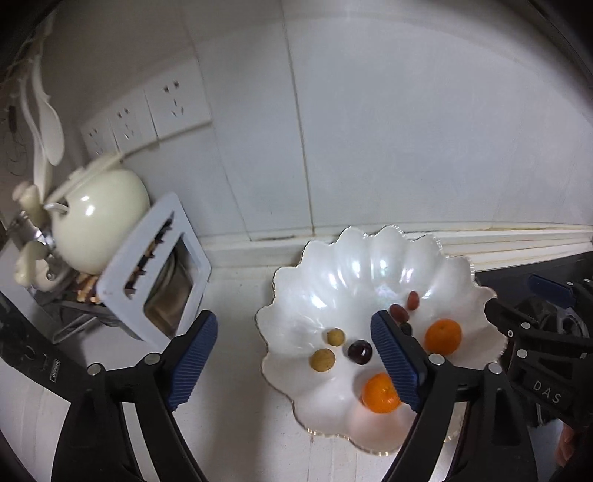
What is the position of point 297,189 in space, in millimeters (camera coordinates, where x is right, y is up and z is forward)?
(5, 85, 305)

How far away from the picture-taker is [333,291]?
0.302m

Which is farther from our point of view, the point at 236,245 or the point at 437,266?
the point at 236,245

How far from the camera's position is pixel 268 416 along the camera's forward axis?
20.8cm

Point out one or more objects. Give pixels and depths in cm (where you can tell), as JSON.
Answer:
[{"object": "white slotted rack", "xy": [156, 267], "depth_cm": 23.9}, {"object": "cream teapot", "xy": [96, 219]}, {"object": "white scalloped bowl", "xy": [352, 274], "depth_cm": 31.1}, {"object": "dark cherry", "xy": [360, 351], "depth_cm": 22.5}]

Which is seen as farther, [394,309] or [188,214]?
[188,214]

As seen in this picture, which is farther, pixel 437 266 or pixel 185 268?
pixel 185 268

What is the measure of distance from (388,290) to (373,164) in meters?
0.175

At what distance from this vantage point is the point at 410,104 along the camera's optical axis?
205 millimetres

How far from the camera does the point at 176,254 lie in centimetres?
31.1

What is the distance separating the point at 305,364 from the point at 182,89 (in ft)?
1.181

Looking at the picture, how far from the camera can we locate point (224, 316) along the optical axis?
1.059 ft

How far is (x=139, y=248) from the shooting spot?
0.688ft

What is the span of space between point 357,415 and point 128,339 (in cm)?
37.2

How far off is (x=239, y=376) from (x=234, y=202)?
0.242 m

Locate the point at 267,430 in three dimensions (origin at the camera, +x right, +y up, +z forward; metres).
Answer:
(-0.029, -0.200, 0.196)

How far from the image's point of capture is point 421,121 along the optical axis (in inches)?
8.57

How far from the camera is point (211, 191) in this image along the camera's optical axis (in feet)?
1.029
